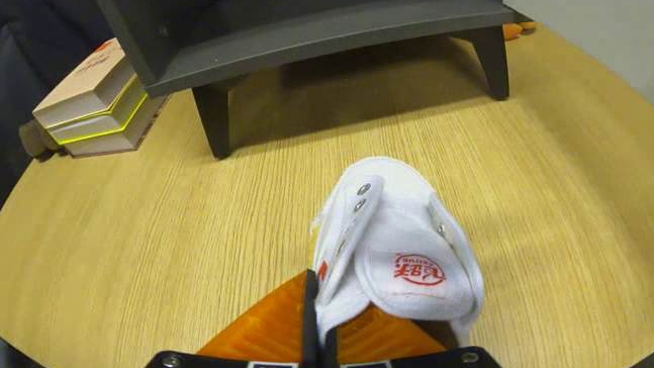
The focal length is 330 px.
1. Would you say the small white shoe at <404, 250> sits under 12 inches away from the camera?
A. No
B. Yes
B
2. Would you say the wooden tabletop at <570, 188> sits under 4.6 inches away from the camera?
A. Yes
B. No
B
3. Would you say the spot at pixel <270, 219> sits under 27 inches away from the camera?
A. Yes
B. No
A
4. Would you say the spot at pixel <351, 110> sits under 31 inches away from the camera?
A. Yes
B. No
A
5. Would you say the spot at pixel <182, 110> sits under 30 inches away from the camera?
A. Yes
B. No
A
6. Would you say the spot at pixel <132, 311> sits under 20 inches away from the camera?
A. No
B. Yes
B
